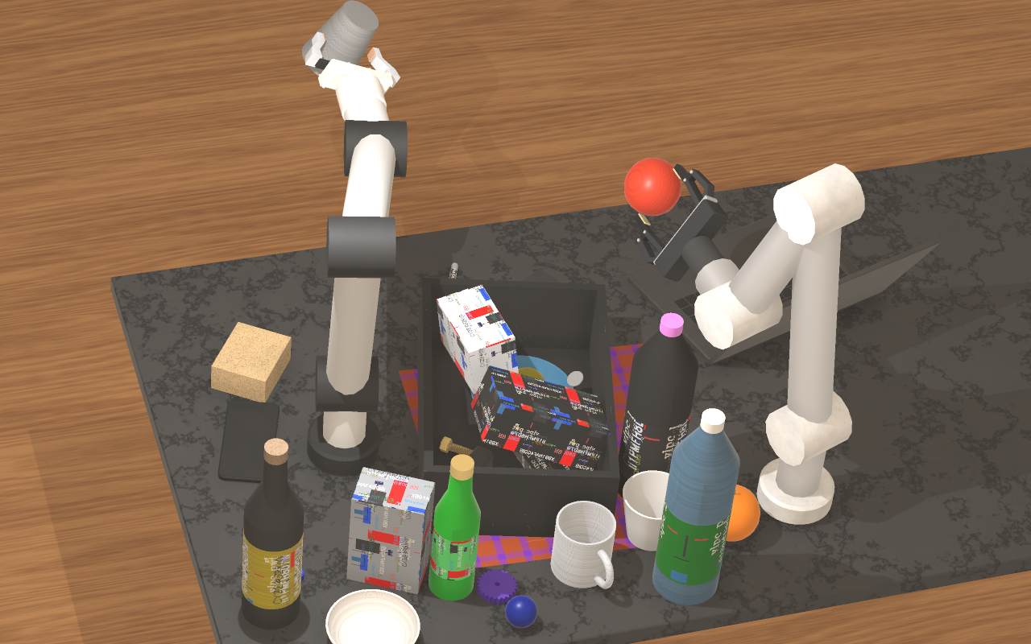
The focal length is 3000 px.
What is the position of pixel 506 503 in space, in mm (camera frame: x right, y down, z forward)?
(-12, 243, 4003)

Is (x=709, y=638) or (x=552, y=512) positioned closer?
(x=552, y=512)

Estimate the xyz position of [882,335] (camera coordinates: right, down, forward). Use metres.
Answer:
(0.538, 0.020, 4.398)

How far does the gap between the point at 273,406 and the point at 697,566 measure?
0.660m

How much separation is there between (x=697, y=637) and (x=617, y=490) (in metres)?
1.032

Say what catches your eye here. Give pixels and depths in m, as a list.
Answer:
- bottle [455, 534]: 3.867 m
- cup [644, 507]: 4.079 m

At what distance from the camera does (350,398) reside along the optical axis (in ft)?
13.187

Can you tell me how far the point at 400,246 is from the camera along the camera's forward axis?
4.457 metres

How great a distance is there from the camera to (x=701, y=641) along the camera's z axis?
496.0cm

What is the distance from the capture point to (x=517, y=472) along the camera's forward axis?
3.968 metres

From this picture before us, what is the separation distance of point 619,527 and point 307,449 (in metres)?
0.443

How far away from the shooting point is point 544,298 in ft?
13.943

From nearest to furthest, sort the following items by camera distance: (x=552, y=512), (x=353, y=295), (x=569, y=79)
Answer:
(x=353, y=295) < (x=552, y=512) < (x=569, y=79)

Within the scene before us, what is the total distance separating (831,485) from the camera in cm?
411.5

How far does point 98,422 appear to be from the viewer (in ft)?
17.122

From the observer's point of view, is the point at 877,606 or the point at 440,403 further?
the point at 877,606

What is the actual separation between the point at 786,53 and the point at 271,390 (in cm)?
222.5

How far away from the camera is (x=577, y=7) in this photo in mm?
6198
